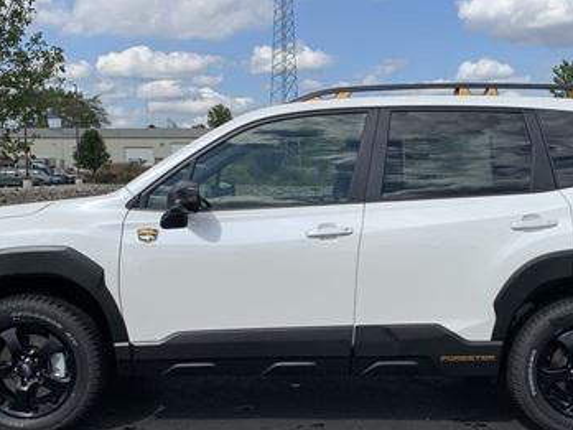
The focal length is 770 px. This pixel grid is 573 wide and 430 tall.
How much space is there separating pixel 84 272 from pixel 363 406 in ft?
6.35

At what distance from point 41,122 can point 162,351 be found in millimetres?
9292

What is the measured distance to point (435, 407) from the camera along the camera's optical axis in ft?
15.8

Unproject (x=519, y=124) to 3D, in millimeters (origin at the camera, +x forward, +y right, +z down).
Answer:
(4348, 1315, -509)

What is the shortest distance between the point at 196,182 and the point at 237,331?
33.6 inches

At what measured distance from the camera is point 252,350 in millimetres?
4159

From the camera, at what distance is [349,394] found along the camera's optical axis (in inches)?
200

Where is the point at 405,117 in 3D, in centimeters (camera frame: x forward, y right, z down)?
(435, 67, -54)

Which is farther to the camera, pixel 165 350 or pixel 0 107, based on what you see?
pixel 0 107

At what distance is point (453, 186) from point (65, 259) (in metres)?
2.14

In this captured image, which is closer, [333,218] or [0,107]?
[333,218]

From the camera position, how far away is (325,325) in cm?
416

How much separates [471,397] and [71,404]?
2530 mm

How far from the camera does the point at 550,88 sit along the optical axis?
4.53 m

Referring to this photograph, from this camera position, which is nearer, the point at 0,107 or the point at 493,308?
the point at 493,308

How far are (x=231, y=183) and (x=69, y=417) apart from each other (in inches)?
62.6

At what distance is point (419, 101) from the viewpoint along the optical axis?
14.5 feet

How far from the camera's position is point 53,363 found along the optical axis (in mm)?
4333

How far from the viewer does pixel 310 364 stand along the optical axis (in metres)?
4.19

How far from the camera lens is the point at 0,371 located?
14.2 ft

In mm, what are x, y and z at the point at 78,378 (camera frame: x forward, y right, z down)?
(4280, -1155, 906)
